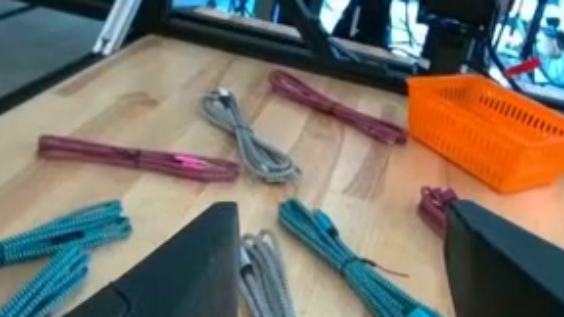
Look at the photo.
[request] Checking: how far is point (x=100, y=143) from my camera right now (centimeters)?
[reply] 49.2cm.
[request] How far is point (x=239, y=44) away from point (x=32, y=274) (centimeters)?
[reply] 47.6cm.
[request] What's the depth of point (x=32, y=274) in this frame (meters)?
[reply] 0.359m.
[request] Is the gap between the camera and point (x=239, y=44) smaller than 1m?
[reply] Yes.
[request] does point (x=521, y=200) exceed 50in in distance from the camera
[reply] No.
